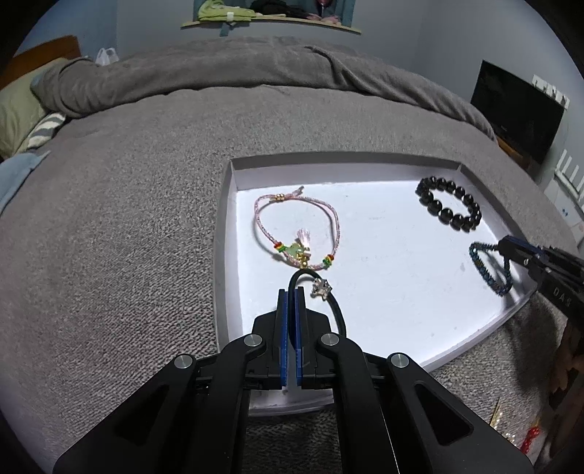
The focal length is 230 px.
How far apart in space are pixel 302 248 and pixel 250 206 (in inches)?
2.46

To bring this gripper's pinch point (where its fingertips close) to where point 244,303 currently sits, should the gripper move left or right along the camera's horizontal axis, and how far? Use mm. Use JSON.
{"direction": "left", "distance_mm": 30}

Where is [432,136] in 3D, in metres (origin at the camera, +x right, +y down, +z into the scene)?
(0.300, -0.224, 0.375)

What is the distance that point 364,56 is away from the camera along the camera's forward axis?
0.83m

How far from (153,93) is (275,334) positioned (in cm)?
69.5

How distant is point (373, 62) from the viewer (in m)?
0.51

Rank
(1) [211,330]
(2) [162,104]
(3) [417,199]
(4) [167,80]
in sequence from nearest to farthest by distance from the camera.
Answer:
1. (1) [211,330]
2. (3) [417,199]
3. (2) [162,104]
4. (4) [167,80]

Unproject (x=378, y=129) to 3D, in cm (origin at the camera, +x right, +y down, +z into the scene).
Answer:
(15.3, -19.7, 34.2)

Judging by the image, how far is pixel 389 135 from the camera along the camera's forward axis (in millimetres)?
329

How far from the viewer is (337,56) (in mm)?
478

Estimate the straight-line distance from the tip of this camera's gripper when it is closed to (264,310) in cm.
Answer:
1.9

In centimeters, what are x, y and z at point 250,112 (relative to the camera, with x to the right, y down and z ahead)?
(-7.3, -22.7, 34.7)

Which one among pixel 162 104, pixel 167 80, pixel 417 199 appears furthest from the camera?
pixel 167 80

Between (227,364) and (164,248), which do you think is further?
(164,248)

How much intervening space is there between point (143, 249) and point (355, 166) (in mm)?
211

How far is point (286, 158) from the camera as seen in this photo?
0.20 meters

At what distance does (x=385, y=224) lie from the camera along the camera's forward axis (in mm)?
190

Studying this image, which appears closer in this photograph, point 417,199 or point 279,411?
point 279,411

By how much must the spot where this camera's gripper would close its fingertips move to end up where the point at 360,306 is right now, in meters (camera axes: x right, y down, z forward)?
(0.045, 0.009, 0.008)

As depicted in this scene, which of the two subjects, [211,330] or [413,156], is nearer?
[211,330]

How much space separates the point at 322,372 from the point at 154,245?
0.515ft

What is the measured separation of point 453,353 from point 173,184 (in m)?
0.29

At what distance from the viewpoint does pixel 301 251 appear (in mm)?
163

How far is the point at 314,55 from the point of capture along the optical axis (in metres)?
0.48

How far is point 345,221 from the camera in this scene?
18.9 cm

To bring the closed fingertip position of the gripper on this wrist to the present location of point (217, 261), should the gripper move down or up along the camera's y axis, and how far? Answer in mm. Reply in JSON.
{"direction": "up", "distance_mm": 23}

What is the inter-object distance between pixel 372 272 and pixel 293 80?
560 millimetres
